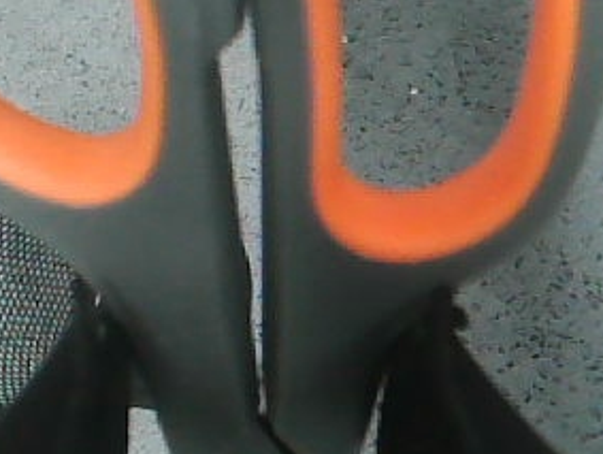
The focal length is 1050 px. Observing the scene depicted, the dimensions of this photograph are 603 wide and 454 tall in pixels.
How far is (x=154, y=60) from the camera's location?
9.6 centimetres

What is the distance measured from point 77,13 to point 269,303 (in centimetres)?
36.5

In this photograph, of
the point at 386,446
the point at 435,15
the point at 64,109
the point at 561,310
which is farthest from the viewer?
the point at 64,109

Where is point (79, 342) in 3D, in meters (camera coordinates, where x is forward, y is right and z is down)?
(0.102, -0.021, 0.011)

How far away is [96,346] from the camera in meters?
0.102

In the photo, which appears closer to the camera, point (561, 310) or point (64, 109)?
point (561, 310)

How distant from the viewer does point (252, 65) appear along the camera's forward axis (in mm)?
402

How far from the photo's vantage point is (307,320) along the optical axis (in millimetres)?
113

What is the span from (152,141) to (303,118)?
0.015 m

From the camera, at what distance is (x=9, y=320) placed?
0.363 metres

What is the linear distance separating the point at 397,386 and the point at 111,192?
3.3cm

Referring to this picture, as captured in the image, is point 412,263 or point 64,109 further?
point 64,109

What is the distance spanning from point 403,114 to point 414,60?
0.020m

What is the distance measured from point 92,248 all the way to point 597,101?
51 mm

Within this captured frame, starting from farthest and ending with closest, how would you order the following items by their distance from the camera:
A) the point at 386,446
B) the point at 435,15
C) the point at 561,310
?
1. the point at 435,15
2. the point at 561,310
3. the point at 386,446

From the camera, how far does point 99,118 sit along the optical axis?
0.437 metres

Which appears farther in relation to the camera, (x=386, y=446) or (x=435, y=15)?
(x=435, y=15)

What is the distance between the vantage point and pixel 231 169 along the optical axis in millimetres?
106

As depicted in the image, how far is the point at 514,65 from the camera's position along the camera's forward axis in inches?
14.19

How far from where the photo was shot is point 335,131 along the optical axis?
0.347ft

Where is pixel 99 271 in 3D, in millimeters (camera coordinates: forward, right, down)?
(106, -20, 4)

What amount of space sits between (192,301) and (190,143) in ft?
0.059

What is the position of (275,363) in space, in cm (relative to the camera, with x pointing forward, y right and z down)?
(11.5, -0.3, 1.4)
